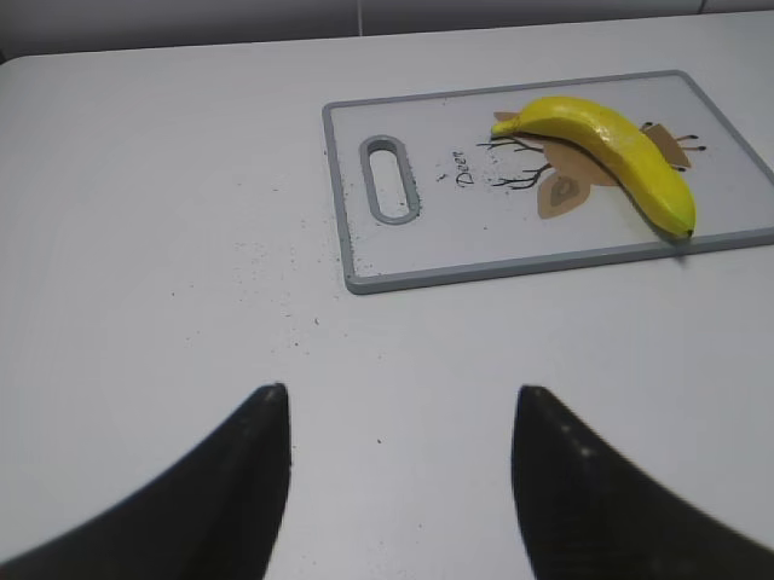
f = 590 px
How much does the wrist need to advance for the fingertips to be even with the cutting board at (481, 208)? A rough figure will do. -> 36 centimeters
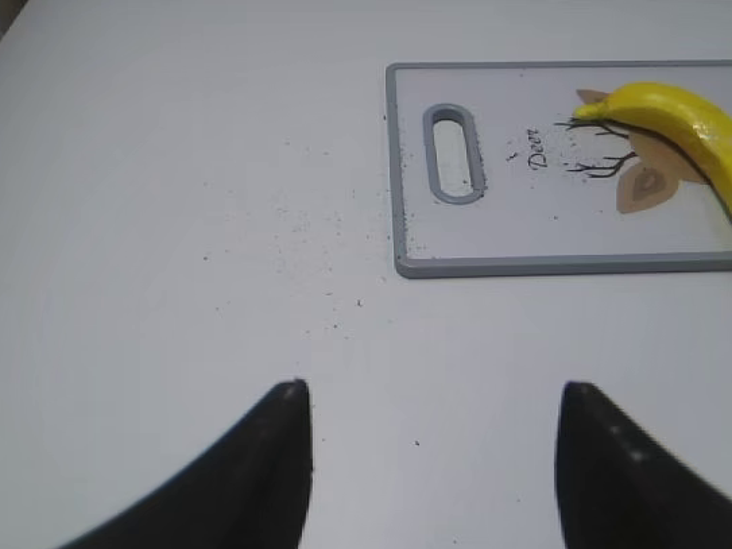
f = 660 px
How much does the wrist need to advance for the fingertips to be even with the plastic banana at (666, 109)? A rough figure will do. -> 40 centimeters
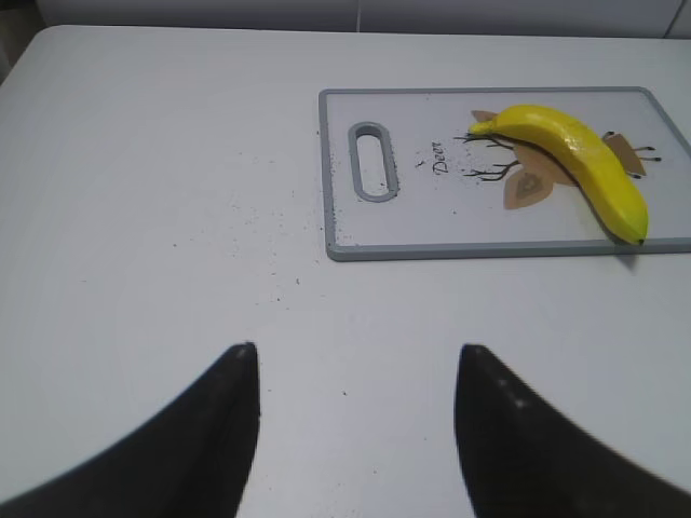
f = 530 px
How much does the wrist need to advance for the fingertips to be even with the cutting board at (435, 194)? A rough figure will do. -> 36 centimeters
